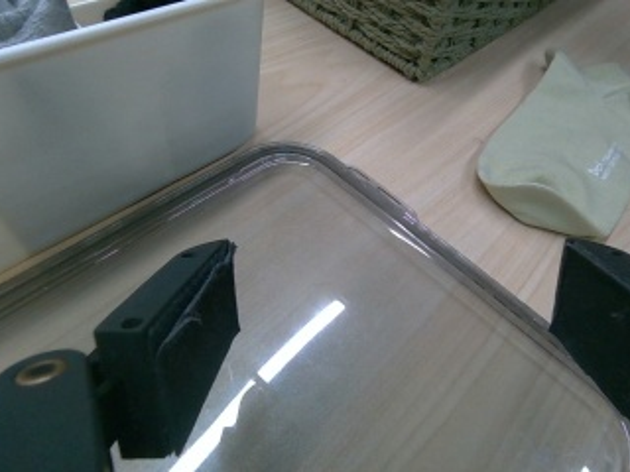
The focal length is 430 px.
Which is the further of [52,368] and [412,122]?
[412,122]

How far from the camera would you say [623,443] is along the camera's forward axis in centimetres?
13.7

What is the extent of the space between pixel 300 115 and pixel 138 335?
7.04 inches

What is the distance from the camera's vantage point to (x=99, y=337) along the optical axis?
66 mm

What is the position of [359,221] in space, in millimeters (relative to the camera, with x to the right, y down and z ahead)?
(20, -6, 186)

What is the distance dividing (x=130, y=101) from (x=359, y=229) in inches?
3.82

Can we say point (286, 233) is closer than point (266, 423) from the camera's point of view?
No

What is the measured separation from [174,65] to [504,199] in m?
0.150

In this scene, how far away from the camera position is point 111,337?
6.5cm

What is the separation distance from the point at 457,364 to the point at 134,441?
0.377 ft

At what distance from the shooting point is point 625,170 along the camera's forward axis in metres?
0.224

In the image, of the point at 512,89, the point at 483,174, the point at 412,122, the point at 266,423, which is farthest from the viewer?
the point at 512,89

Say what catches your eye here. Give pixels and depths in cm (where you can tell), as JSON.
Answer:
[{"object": "loose sock", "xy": [575, 148], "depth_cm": 23.0}, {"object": "clear tray", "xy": [380, 215]}]

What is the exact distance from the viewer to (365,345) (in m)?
0.153

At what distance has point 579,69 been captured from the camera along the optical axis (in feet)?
0.886

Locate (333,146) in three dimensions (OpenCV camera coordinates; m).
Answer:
(0.010, -0.045, 0.213)

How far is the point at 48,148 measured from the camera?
0.132 meters

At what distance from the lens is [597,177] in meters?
0.217
